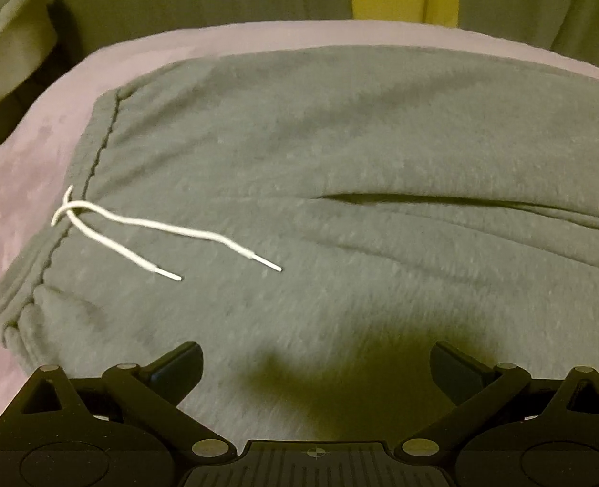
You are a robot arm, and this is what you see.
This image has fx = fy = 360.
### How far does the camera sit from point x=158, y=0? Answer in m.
Around 0.979 metres

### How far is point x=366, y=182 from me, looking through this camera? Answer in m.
Around 0.238 metres

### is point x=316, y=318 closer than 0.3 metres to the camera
Yes

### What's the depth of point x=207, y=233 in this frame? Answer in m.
Around 0.255 metres

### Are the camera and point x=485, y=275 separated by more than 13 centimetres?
Yes

